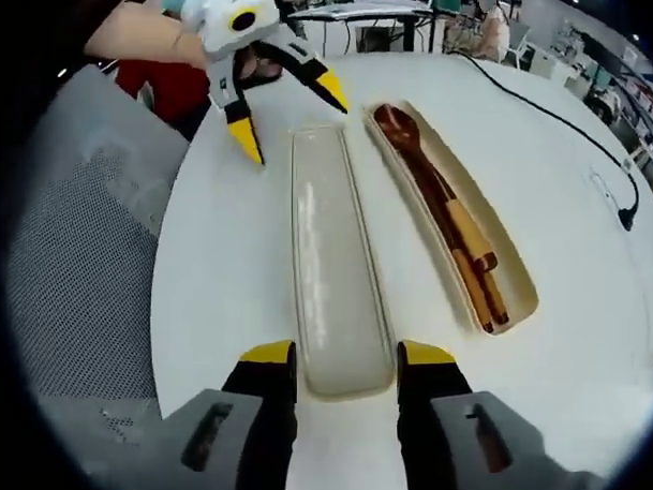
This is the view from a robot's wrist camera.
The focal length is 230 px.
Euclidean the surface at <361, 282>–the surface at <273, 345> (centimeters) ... 7
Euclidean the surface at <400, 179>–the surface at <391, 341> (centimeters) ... 13
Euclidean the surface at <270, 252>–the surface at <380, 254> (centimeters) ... 8
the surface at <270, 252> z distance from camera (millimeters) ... 166
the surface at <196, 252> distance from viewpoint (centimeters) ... 18
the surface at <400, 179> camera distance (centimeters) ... 17
